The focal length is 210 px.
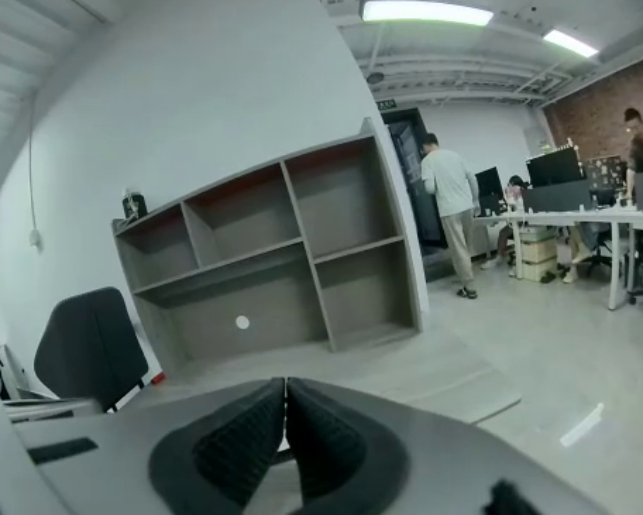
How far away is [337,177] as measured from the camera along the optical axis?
0.65 m

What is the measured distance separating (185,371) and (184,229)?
52.4cm

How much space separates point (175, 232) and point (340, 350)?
68.6 cm

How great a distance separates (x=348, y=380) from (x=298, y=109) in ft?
2.61

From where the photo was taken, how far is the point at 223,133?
0.62 metres

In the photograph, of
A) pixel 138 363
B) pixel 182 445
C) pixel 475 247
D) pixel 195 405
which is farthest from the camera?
pixel 475 247

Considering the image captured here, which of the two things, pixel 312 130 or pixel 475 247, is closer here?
pixel 312 130

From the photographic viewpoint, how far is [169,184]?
0.63 m

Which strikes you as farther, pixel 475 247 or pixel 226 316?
pixel 475 247

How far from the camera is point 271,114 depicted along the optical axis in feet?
2.03

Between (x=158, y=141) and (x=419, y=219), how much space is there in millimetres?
4180

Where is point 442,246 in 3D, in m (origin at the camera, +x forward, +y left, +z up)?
(3.591, -2.126, 0.218)

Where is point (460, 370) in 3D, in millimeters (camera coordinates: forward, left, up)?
(379, -298, -227)

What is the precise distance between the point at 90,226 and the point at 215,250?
0.69 metres

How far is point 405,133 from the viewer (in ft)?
11.49

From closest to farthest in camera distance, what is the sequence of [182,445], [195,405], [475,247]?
1. [182,445]
2. [195,405]
3. [475,247]

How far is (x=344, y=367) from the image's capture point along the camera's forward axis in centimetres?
49.9

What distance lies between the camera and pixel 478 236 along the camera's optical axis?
3.22 m

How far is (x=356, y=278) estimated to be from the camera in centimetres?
68.1

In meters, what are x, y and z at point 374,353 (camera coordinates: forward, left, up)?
(0.532, -0.146, -0.251)

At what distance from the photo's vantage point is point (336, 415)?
6.9 centimetres

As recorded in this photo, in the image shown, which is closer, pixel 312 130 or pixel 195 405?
pixel 195 405

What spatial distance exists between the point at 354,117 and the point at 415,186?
3712mm
